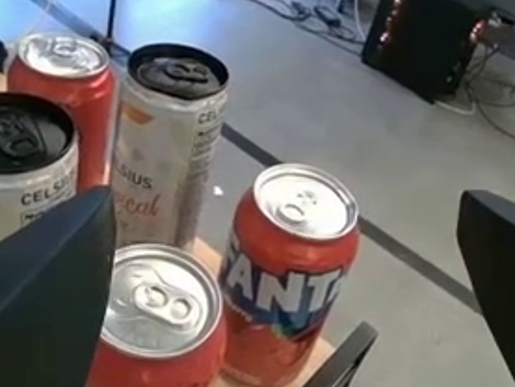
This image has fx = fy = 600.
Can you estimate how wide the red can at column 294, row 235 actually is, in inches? Approximately 2.4 inches
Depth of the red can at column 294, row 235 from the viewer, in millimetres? Approximately 282 millimetres
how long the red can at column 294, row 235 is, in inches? Approximately 5.0 inches
